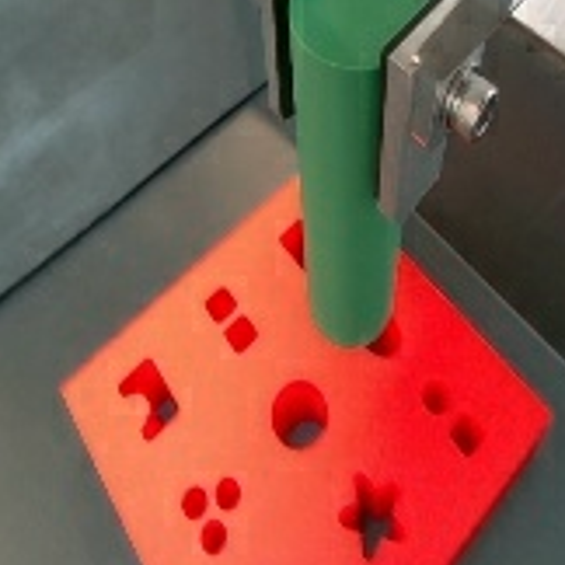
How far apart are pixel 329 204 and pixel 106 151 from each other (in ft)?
1.34

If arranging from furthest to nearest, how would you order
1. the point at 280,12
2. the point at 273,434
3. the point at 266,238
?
the point at 266,238, the point at 273,434, the point at 280,12

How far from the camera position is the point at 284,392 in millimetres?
361

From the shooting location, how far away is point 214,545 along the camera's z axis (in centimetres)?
33.5

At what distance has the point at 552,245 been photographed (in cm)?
37.0

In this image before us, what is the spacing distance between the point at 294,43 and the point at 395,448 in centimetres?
25.2

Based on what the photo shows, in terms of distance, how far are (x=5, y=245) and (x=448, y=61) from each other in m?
0.46

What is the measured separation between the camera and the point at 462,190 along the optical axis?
1.374 feet

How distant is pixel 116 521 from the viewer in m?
0.39

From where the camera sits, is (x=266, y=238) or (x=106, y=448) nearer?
(x=106, y=448)

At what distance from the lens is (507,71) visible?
352mm

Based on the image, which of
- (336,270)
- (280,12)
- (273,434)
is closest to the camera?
(280,12)

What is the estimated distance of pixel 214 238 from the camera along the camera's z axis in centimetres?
48.0

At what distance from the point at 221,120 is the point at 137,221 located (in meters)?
0.11

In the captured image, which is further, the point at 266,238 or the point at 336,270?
the point at 266,238

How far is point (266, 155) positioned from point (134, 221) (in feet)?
0.42

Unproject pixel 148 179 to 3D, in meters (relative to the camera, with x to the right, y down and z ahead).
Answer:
(-0.125, -0.073, 0.518)

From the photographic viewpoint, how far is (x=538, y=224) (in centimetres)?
37.2

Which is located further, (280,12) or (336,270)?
(336,270)

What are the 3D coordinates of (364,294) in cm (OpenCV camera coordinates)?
(2.5, 0.3, 16.3)

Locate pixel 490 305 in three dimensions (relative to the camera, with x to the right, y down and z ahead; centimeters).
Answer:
(16.4, 1.3, 42.0)

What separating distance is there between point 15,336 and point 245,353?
0.21 m

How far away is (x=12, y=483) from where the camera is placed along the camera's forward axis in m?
0.41
